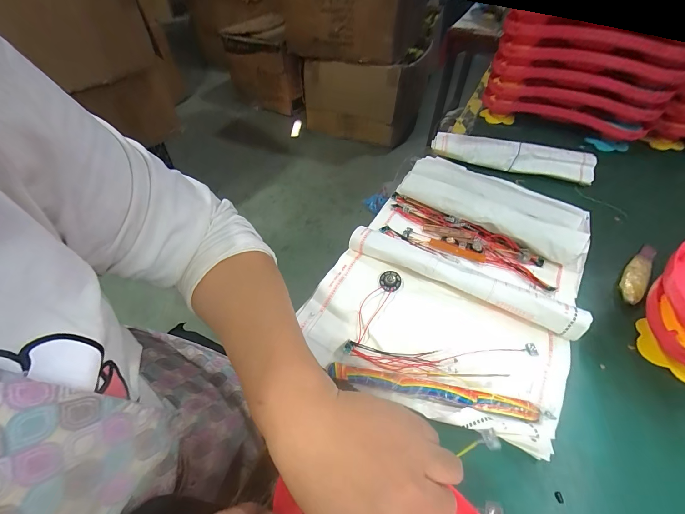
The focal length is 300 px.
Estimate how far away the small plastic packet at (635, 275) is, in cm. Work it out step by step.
Endpoints: (648, 245), (627, 304)
Real span: about 8.9 cm
Span in pixels = sqrt((648 - 627)^2 + (304 - 245)^2) = 63 px
Distance from the camera = focal length * real span / span in pixels = 300 * 8.9 / 63 = 42.4 cm
